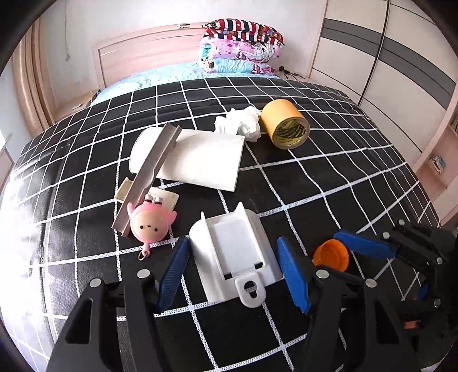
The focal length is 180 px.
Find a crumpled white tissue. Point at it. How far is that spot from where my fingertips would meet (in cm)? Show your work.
Where the fingertips would meet: pixel (233, 241), depth ~ 13.1 cm
Crumpled white tissue: pixel (240, 123), depth ~ 17.1 cm
Forward = object depth - fingertip depth = 17.1 - 13.1 = 4.0 cm
Right of the fingertips ~ 0.8 cm
Down from the fingertips ~ -10.9 cm
Distance = sqrt(forward**2 + right**2 + down**2) = sqrt(4.0**2 + 0.8**2 + (-10.9)**2) = 11.6 cm
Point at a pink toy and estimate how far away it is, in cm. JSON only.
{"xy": [148, 223], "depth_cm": 10.7}
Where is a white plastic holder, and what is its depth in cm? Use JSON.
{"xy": [234, 255], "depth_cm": 10.2}
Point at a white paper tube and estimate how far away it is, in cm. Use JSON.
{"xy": [194, 157], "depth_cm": 13.6}
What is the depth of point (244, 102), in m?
0.251
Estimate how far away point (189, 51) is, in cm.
124.1
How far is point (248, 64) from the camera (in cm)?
114.5
